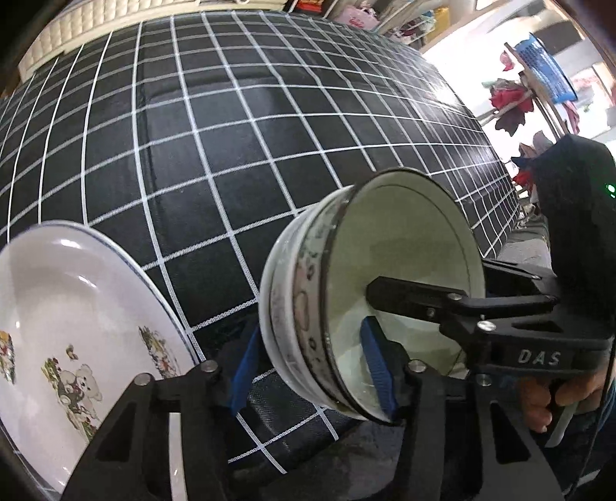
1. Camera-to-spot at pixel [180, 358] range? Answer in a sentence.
The camera depth at the spot at pixel [180, 358] is 10.0 centimeters.
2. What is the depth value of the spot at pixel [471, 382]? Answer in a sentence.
Seen from the camera, the spot at pixel [471, 382] lies at a depth of 6.2 centimeters.
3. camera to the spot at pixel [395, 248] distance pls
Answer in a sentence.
The depth of the spot at pixel [395, 248] is 12.9 centimeters.
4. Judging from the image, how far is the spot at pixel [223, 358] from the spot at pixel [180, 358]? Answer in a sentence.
The spot at pixel [180, 358] lies at a distance from the spot at pixel [223, 358] of about 4.0 centimeters.
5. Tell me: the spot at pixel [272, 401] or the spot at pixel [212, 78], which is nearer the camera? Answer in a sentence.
Checking the spot at pixel [272, 401] against the spot at pixel [212, 78], the one with less depth is the spot at pixel [272, 401].
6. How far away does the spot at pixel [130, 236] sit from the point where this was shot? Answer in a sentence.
From the look of it, the spot at pixel [130, 236] is 12.0 centimeters from the camera.
